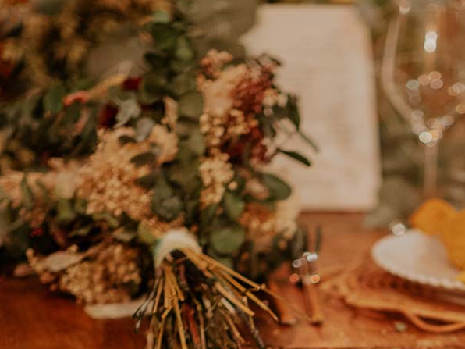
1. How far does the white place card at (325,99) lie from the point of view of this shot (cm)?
I'd say 236.7 centimeters.
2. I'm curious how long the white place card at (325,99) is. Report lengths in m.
0.209 meters or so.
